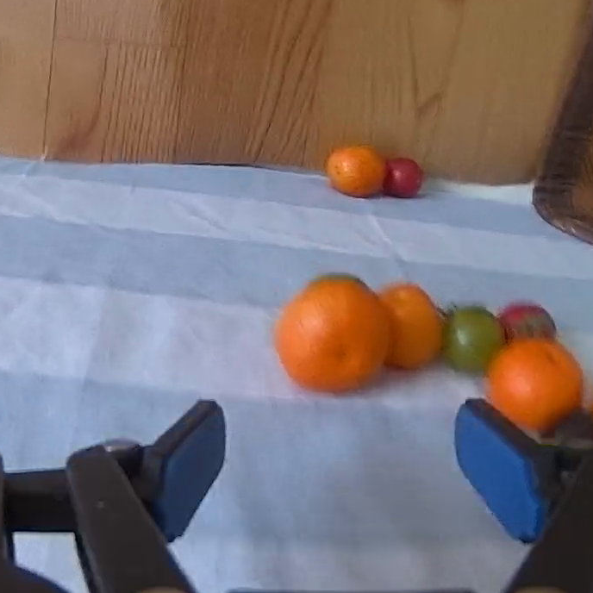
If the red fruit seen at (523, 319) rolls and bumps the orange fruit seen at (332, 339), does the orange fruit seen at (332, 339) get pushed left or right as the camera sees it?
[A] left
[B] right
A

If the picture were gradually cropped from its left side, which of the orange fruit seen at (332, 339) or the red fruit seen at (523, 319) would survive longer?
[A] the orange fruit
[B] the red fruit
B

